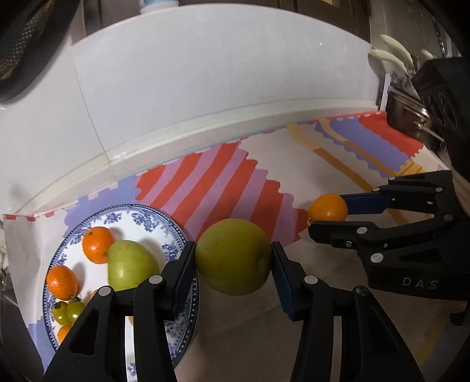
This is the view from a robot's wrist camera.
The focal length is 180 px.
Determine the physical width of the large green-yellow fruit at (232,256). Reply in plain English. The large green-yellow fruit at (232,256): about 0.045 meters.
